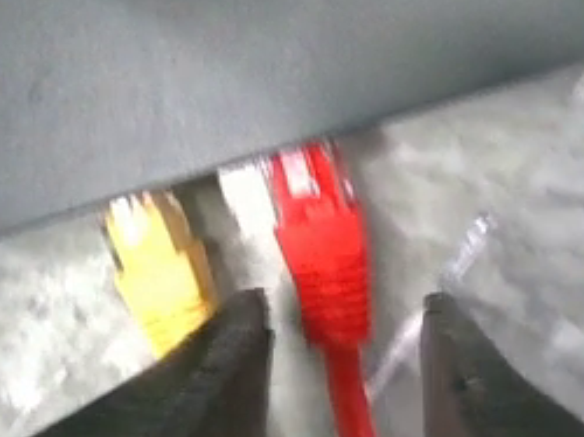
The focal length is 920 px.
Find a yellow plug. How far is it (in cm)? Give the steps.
Position in the image: (162, 279)
Endpoints: (117, 289), (199, 243)
Size in the image = sqrt((199 - 117)^2 + (289 - 243)^2) = 94 px
True size ≈ 1.5 cm
Distance from the camera = focal length * true size / size in the image = 920 * 1.5 / 94 = 14.7 cm
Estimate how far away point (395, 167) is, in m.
0.16
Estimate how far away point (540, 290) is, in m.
0.16
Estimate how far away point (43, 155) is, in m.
0.14
